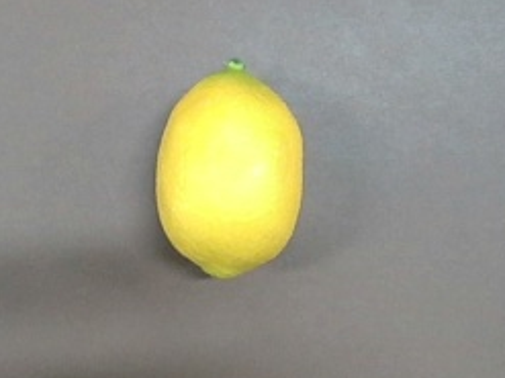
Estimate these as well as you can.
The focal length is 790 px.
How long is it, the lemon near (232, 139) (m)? Estimated 0.092 meters.
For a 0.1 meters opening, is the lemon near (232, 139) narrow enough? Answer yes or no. Yes
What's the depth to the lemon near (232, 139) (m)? The camera is 0.316 meters from the lemon near (232, 139).
